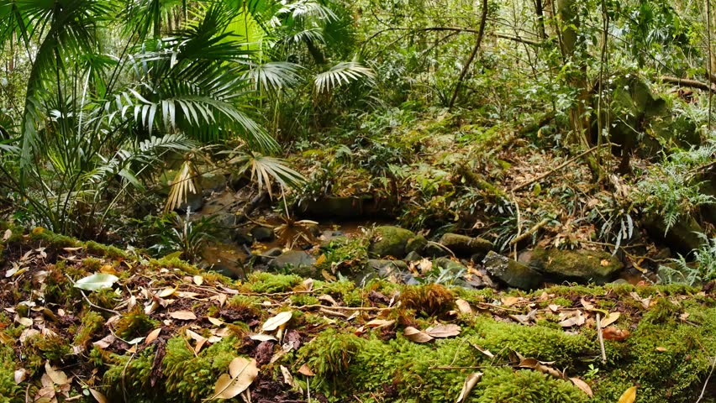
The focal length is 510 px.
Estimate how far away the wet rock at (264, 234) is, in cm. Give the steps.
Endpoints: (251, 233), (274, 233)
Physical size ≈ 25.0 cm
Apparent size = 274 - 251 = 23 px
Depth = focal length * physical size / apparent size = 510 * 25.0 / 23 = 554.3 cm
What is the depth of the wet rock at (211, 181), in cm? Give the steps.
Endpoints: (200, 182), (226, 181)
Physical size ≈ 34.9 cm
Apparent size = sqrt((226 - 200)^2 + (182 - 181)^2) = 26 px
Depth = focal length * physical size / apparent size = 510 * 34.9 / 26 = 684.6 cm
